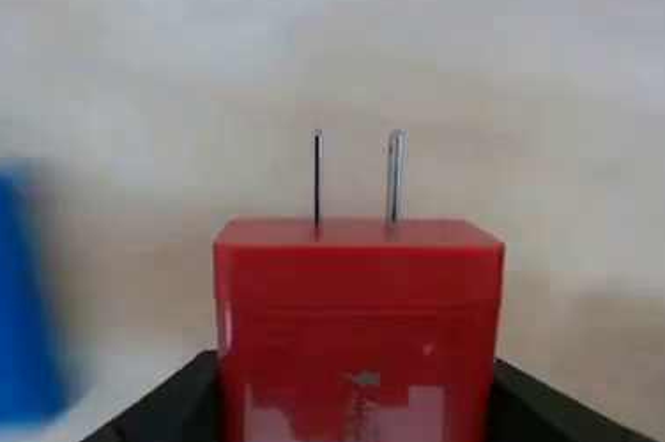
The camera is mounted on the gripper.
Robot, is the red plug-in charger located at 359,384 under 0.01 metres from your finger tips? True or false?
false

